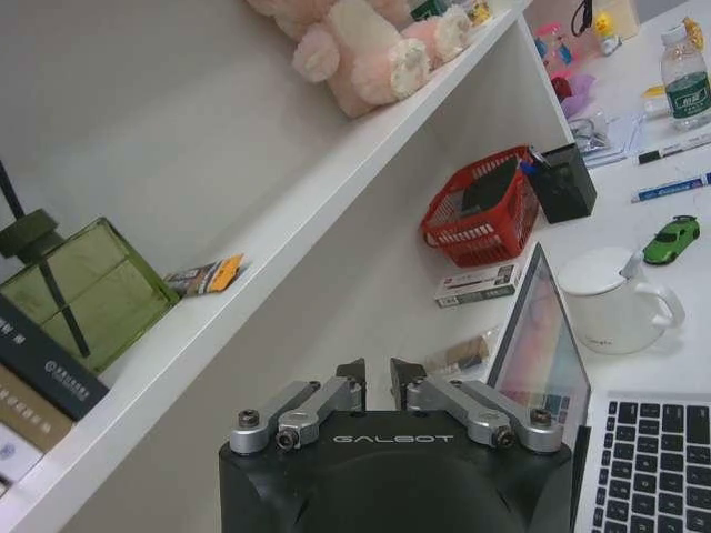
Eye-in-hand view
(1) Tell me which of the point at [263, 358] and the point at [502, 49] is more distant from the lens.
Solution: point at [502, 49]
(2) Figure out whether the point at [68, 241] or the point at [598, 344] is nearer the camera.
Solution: point at [68, 241]
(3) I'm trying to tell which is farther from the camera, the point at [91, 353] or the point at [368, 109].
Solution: point at [368, 109]
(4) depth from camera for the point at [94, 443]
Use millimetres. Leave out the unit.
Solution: 218
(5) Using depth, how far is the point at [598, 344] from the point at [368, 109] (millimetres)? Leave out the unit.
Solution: 449
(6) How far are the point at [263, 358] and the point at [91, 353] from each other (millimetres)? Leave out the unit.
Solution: 259
